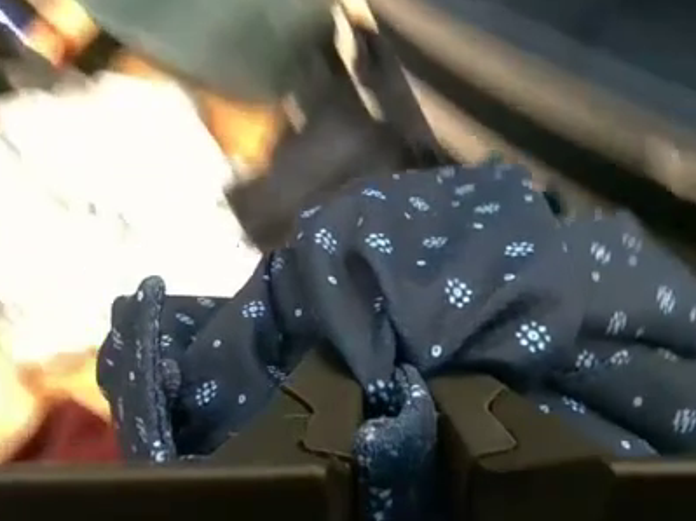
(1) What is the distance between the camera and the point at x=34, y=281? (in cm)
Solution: The depth is 46.6 cm.
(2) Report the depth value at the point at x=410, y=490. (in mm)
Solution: Approximately 71 mm.
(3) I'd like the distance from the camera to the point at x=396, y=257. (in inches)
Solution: Looks like 3.9 in.
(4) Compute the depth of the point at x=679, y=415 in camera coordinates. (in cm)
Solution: Close to 10.1 cm.
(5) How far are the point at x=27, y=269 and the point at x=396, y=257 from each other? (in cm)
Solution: Best guess: 46.6 cm.
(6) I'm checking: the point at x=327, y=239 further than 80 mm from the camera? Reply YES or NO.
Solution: YES
